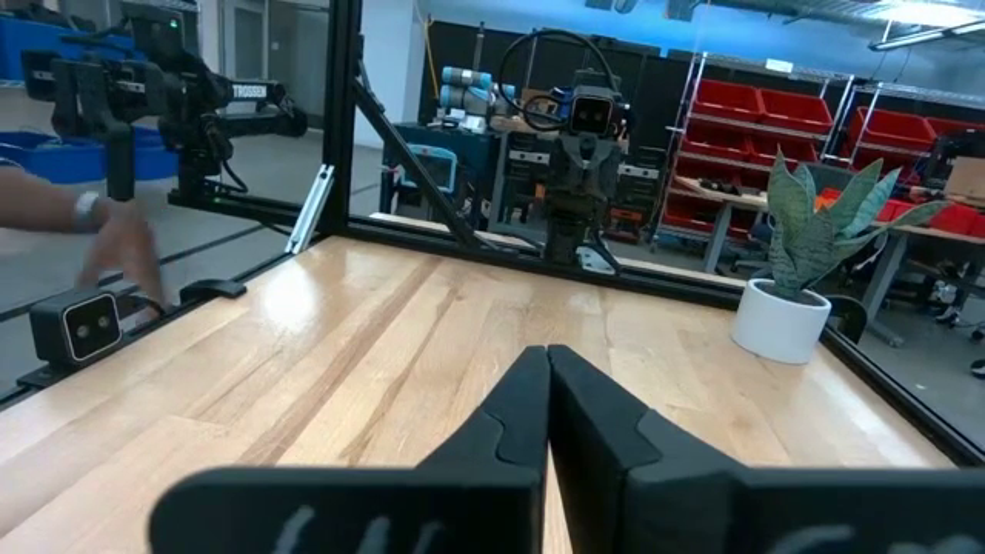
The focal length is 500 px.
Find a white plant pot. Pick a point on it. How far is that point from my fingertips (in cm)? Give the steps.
Where the fingertips would meet: pixel (542, 363), depth ≈ 10.9 cm
White plant pot: pixel (777, 325), depth ≈ 56.7 cm
Forward = object depth - fingertip depth = 56.7 - 10.9 = 45.8 cm
Right of the fingertips ≈ 31.5 cm
Down from the fingertips ≈ 3.5 cm
Distance = sqrt(forward^2 + right^2 + down^2) = sqrt(45.8^2 + 31.5^2 + 3.5^2) = 55.7 cm
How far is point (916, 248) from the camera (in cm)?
321.6
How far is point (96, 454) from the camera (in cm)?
29.7
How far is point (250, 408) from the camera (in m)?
0.360
